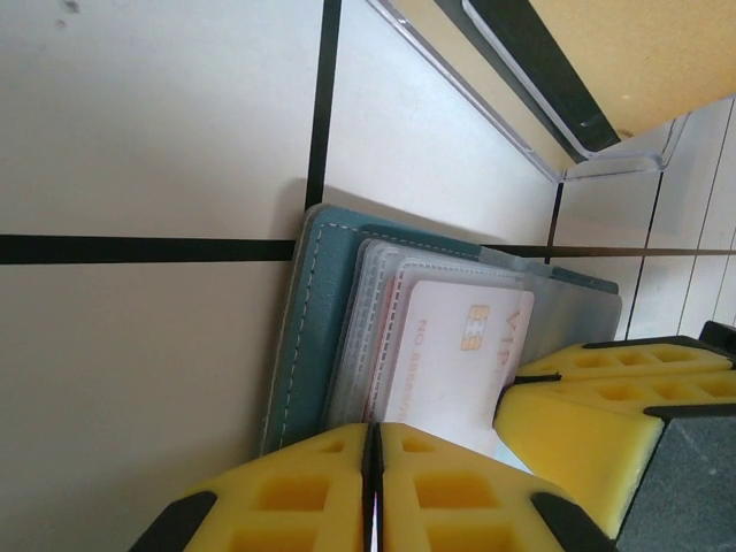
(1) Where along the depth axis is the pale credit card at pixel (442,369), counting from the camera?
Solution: The camera is 10.7 cm from the pale credit card at pixel (442,369).
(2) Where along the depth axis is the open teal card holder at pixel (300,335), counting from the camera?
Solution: The camera is 8.6 cm from the open teal card holder at pixel (300,335).
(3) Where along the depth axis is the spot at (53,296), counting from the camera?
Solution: The camera is 6.5 cm from the spot at (53,296).
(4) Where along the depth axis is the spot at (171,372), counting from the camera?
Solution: The camera is 7.9 cm from the spot at (171,372).
